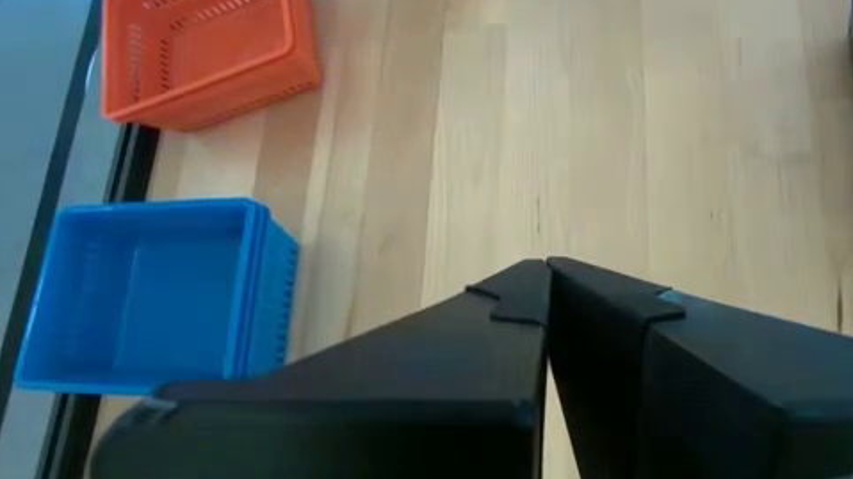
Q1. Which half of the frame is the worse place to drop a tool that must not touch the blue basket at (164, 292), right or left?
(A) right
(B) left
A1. B

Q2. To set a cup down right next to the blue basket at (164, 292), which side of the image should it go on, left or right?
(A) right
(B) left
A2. B

